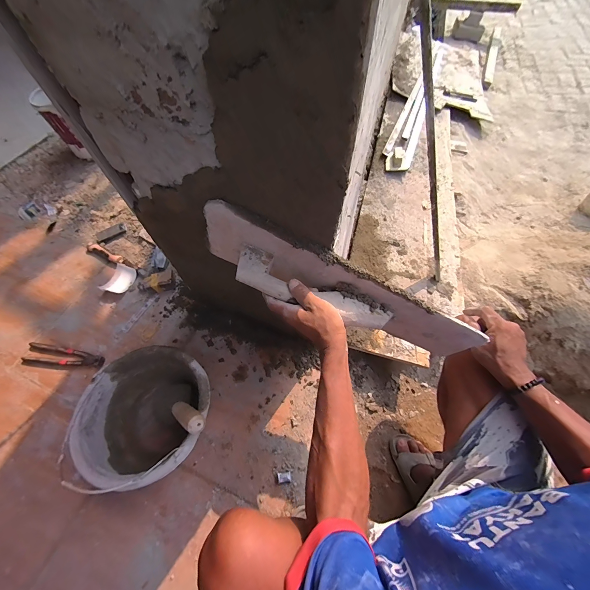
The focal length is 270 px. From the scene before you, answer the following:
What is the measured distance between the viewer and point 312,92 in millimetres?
226

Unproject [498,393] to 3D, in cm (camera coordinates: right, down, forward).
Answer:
(34.8, 16.9, 45.9)

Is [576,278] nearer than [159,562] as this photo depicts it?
No

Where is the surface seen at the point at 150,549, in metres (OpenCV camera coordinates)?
(-0.288, 0.507, 0.535)

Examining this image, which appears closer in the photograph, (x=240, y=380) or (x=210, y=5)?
(x=210, y=5)

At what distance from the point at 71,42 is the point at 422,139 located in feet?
4.327

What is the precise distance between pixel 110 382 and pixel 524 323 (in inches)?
41.62

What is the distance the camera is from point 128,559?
52.5cm

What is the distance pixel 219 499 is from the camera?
1.870ft

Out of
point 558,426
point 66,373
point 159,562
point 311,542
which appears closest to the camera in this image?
point 311,542

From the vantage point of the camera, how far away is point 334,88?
0.711 ft

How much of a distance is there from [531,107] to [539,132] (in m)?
0.257

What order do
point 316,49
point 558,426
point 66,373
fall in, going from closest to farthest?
point 316,49, point 558,426, point 66,373

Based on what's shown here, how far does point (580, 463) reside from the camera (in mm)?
354

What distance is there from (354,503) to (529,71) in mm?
2615

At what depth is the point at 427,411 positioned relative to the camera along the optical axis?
28.90 inches

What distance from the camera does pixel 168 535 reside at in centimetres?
54.7

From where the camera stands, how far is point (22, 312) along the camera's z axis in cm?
75.7

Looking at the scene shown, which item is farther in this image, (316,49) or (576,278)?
(576,278)

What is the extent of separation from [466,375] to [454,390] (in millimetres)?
37

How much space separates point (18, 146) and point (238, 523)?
1.479m

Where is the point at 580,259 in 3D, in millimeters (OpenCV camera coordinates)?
(808, -101, 759)

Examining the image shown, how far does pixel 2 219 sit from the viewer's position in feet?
2.998
